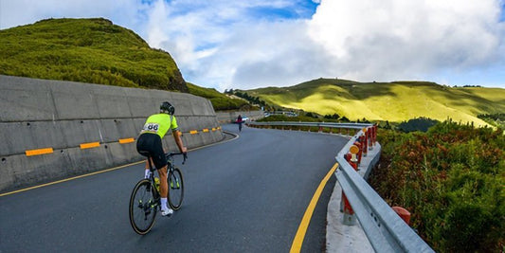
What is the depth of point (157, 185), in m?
5.334
